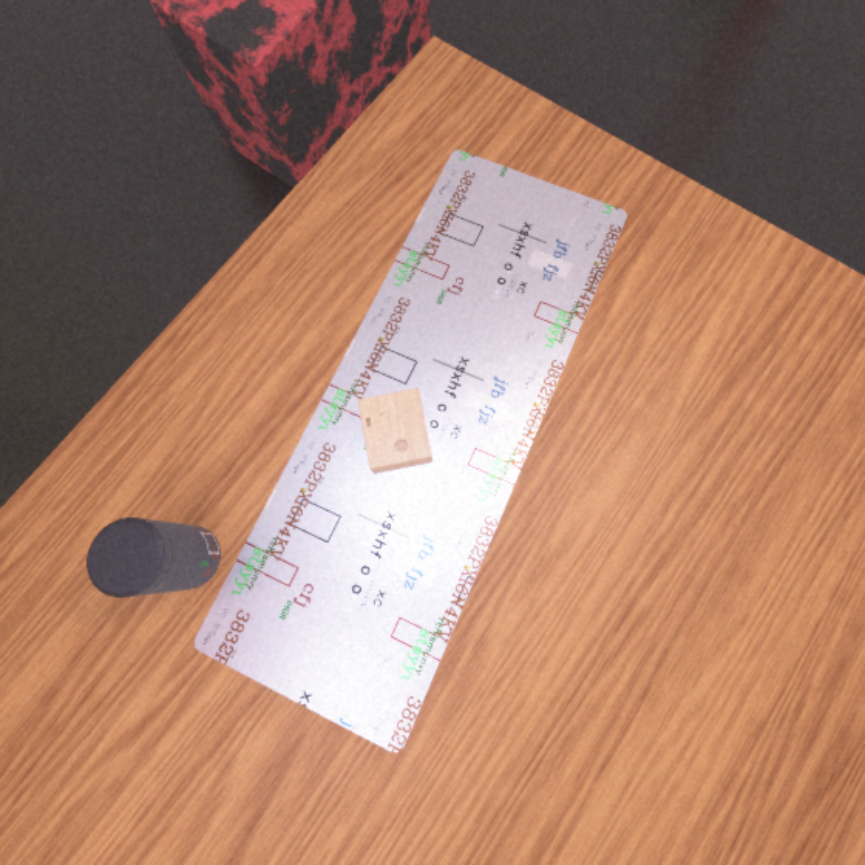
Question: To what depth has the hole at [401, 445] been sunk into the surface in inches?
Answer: 0.3

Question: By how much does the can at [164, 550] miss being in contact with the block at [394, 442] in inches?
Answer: 7.0

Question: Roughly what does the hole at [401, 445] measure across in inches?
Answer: 0.6

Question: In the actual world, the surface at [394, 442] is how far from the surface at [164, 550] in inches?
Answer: 9.1

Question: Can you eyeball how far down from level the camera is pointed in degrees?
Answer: 76

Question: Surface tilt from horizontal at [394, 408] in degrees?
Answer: 1

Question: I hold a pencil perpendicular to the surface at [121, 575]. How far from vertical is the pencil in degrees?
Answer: 0

